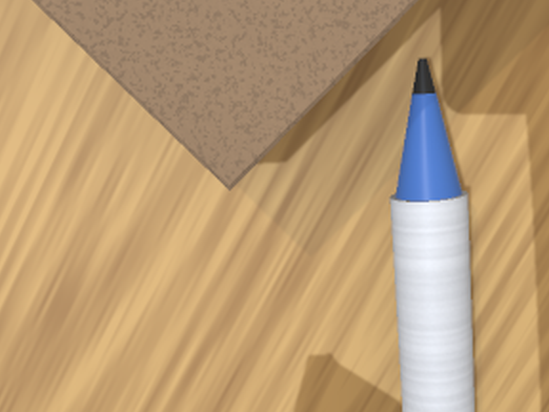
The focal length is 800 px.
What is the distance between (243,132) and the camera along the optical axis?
0.471 feet

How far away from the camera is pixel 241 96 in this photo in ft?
0.468

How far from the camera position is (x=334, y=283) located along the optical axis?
0.189 m

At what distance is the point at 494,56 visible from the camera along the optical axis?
0.590 feet

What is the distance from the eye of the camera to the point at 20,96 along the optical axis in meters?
0.183

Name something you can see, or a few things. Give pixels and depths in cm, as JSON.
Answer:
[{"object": "marker", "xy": [437, 370], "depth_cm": 17.5}]
